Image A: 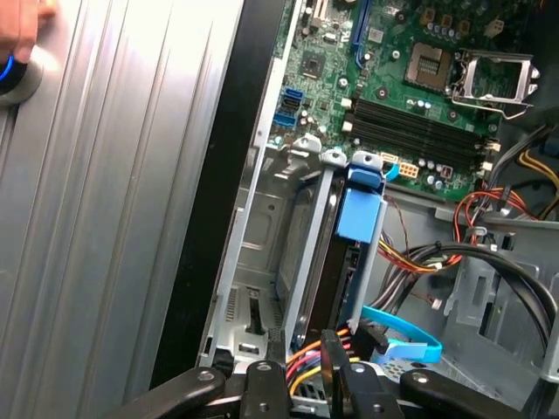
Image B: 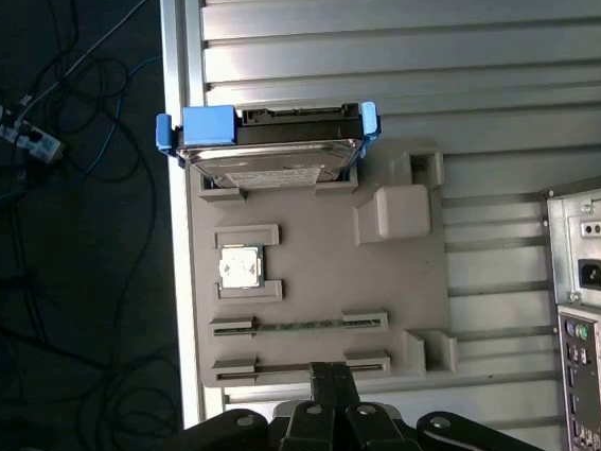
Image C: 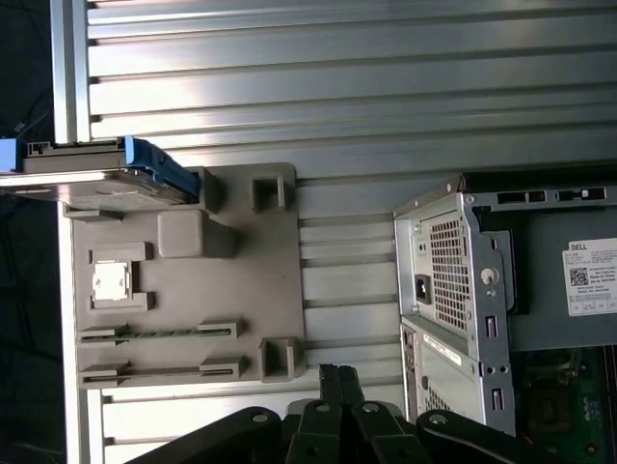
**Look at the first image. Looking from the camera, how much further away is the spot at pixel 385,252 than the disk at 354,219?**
9.6 centimetres

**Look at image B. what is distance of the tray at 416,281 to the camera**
36.7 centimetres

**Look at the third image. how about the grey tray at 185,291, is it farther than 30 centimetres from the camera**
yep

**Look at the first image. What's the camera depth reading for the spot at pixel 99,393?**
34.4 centimetres

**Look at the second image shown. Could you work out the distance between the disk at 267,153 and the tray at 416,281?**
20.5 centimetres

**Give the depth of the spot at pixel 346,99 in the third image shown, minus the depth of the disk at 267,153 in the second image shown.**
15.8 centimetres

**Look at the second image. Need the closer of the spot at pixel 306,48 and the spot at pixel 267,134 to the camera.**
the spot at pixel 267,134

